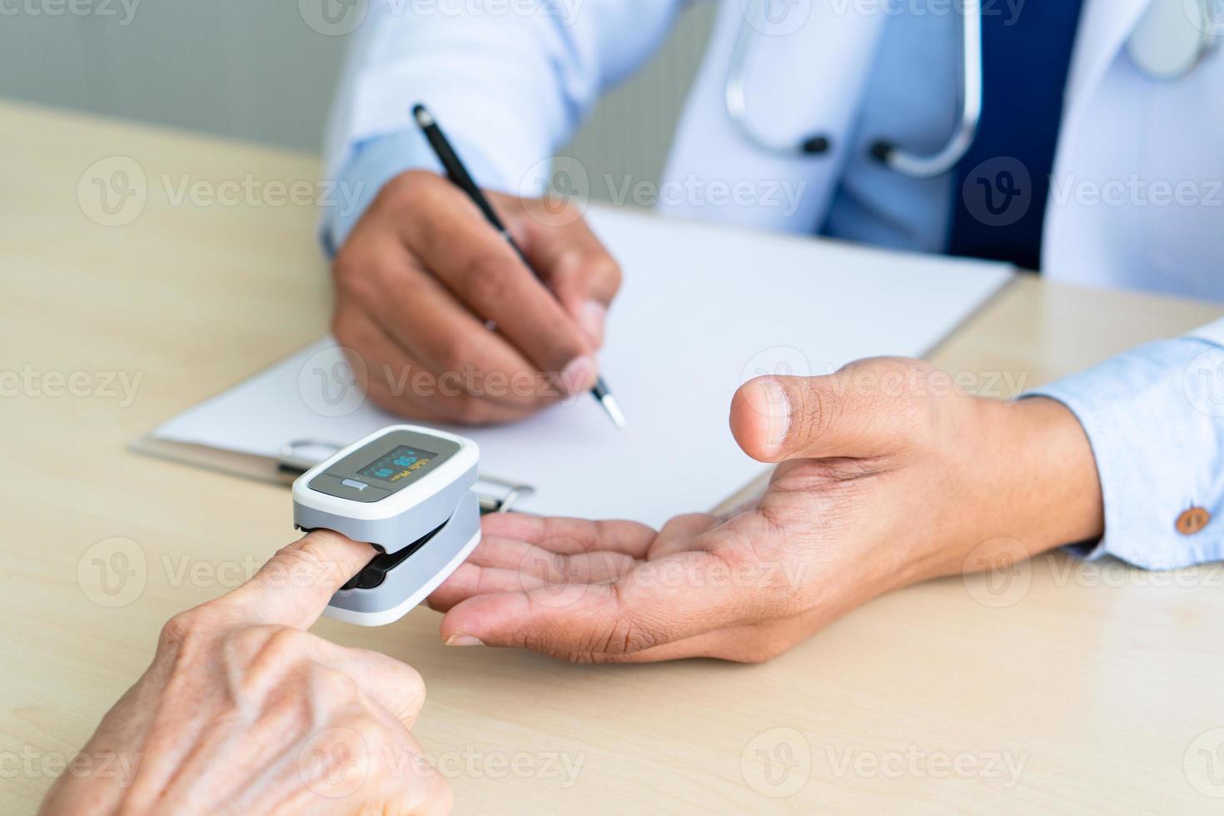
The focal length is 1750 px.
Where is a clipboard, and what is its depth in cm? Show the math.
Pixel: (640, 366)
Edges: (132, 445), (1002, 286)
Size in the image = √((1002 - 132)² + (445 - 286)²) = 884 px
Actual size ≈ 30.9 cm
Depth = focal length × actual size / size in the image = 1750 × 30.9 / 884 = 61.2 cm
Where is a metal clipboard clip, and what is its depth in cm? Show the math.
Pixel: (323, 449)
Edges: (281, 454), (531, 493)
Size in the image = √((531 - 281)² + (493 - 454)²) = 253 px
Actual size ≈ 7.8 cm
Depth = focal length × actual size / size in the image = 1750 × 7.8 / 253 = 54.0 cm
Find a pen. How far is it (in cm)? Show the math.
Pixel: (496, 221)
Edges: (415, 106), (623, 427)
Size in the image = √((623 - 415)² + (427 - 106)²) = 382 px
Actual size ≈ 13.1 cm
Depth = focal length × actual size / size in the image = 1750 × 13.1 / 382 = 60.0 cm
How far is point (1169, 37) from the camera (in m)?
0.654
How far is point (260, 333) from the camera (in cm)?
65.2
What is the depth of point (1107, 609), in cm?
49.2
